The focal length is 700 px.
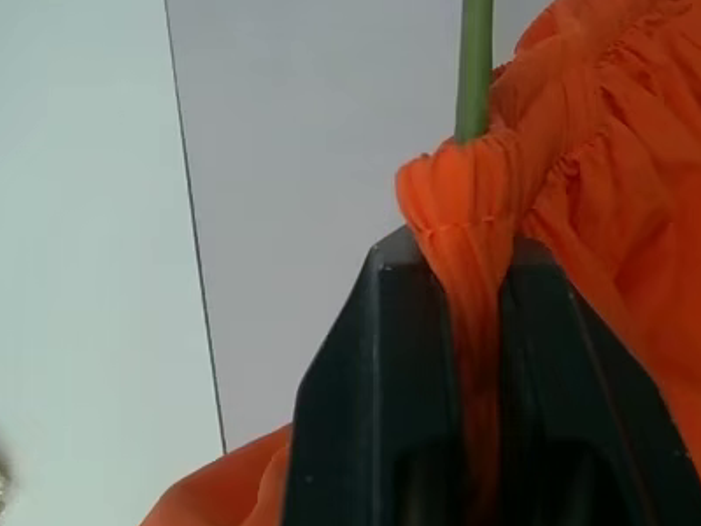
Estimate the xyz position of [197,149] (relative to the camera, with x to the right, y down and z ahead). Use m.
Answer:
(-0.077, -0.057, 0.350)

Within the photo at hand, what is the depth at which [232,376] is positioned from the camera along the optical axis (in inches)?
12.16

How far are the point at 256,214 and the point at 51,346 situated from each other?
141mm

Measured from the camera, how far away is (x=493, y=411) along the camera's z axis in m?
0.072

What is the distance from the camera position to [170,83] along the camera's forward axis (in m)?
0.371

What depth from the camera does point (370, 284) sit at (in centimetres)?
7.1

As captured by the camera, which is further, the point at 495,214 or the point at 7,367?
the point at 7,367

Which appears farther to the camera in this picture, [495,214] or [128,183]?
[128,183]

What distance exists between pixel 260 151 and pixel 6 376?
0.626 ft

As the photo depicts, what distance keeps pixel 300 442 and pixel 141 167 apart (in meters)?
0.329

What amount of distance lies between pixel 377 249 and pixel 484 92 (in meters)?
0.022

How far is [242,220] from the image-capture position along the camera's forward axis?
1.065ft

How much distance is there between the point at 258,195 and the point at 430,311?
10.37 inches

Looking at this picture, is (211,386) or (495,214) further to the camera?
(211,386)

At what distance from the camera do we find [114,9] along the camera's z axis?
0.413 metres

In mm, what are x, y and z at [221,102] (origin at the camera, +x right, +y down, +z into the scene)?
(-65, -82, 349)

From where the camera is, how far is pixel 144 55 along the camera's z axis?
388 mm

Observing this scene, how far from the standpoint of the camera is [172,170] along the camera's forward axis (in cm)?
35.5

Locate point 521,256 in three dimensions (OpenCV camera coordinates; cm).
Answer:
(1.9, -0.1, 7.5)

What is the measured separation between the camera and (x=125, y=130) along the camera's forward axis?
1.250ft
